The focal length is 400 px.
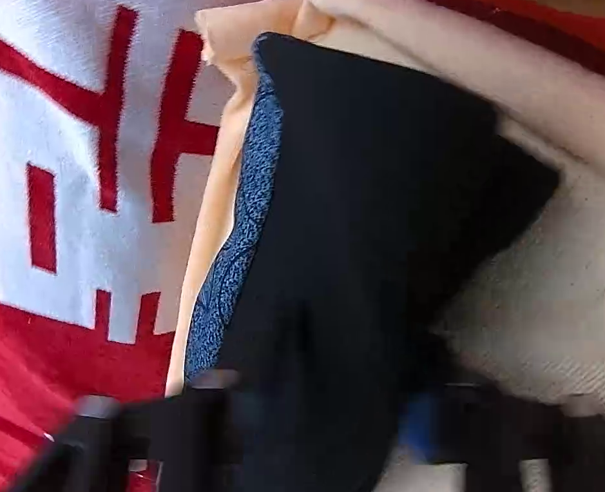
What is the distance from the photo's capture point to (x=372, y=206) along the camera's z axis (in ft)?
0.318

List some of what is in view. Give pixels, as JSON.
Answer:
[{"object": "pants", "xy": [373, 164]}]

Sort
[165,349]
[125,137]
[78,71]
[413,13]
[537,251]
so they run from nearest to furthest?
[537,251] → [413,13] → [78,71] → [125,137] → [165,349]

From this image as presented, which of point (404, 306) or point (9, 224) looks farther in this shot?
point (9, 224)

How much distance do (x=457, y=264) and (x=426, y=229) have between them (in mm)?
14

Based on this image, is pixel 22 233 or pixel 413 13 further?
pixel 22 233

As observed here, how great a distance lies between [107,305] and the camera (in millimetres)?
247

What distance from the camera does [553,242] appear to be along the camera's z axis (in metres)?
0.080

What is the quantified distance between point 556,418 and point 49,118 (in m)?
0.228

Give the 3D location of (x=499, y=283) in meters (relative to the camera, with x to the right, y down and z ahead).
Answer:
(0.050, 0.011, 0.092)

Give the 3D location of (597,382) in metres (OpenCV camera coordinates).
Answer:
(0.067, 0.034, 0.069)

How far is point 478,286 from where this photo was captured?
0.318ft

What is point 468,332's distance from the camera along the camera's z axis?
0.325 feet

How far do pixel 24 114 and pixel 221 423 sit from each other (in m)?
0.180

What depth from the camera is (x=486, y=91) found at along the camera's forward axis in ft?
0.290

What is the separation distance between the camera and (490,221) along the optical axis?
0.289ft

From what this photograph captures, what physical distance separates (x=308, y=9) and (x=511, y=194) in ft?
0.409

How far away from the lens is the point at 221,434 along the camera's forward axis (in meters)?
0.074
